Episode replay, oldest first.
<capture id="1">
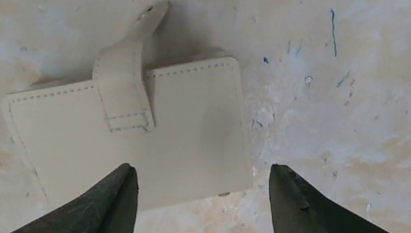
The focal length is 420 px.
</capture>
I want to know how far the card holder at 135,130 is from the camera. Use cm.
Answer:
Looks like 19.3 cm.
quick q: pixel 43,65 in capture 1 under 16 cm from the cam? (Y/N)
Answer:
N
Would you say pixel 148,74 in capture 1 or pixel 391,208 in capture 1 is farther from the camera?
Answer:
Pixel 391,208 in capture 1, by depth.
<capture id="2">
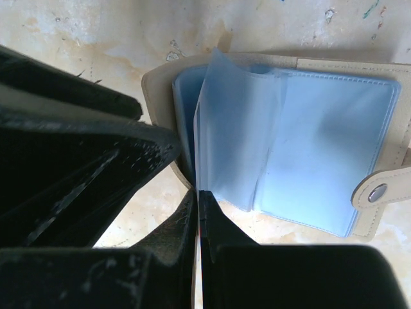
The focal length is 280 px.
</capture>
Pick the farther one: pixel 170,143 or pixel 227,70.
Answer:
I'd go with pixel 227,70.
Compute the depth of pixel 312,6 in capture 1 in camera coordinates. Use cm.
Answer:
It's roughly 21.8 cm from the lens.
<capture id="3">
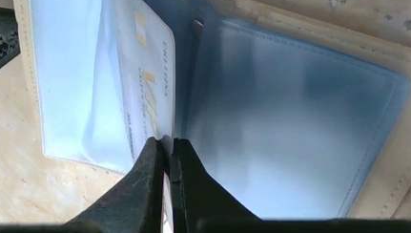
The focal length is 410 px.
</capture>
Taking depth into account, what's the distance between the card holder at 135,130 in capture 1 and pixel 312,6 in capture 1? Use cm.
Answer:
11.1 cm or so.
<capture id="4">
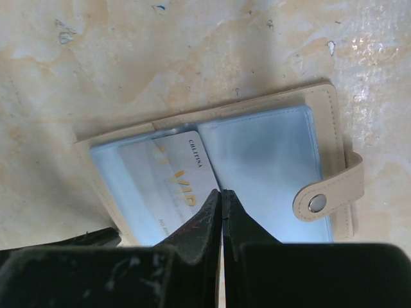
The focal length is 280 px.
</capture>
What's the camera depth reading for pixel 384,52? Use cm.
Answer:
Looks like 12.0 cm.
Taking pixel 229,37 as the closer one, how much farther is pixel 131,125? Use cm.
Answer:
4.0 cm behind.
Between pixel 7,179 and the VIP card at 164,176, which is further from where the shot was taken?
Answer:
Pixel 7,179 sits farther back.
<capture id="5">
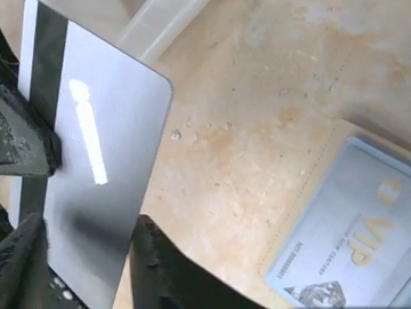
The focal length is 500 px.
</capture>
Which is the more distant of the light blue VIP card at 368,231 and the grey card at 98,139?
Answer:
It would be the light blue VIP card.
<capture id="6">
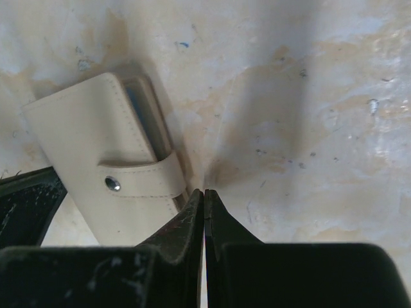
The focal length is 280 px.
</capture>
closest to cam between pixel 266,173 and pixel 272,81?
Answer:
Pixel 272,81 is the nearer one.
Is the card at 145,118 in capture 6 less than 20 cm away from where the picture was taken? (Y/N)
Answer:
Y
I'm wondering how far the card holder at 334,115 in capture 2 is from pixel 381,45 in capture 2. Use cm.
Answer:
Somewhere around 4.6 cm.
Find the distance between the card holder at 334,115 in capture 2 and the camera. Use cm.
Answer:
13.8 cm or so.
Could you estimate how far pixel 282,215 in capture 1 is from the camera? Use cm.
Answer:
I'd estimate 12.3 cm.
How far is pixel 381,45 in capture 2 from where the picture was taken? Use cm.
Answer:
Maybe 14.2 cm.
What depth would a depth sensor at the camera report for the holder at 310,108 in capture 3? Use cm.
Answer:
Roughly 13.2 cm.
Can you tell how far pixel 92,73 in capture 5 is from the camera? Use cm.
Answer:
Roughly 11.9 cm.
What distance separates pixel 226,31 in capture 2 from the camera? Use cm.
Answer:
I'd say 14.9 cm.
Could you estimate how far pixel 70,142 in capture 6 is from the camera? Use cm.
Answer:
Close to 15.4 cm.
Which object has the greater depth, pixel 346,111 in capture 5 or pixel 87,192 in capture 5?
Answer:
Pixel 346,111 in capture 5 is deeper.
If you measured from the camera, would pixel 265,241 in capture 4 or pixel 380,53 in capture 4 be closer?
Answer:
Looks like pixel 265,241 in capture 4.
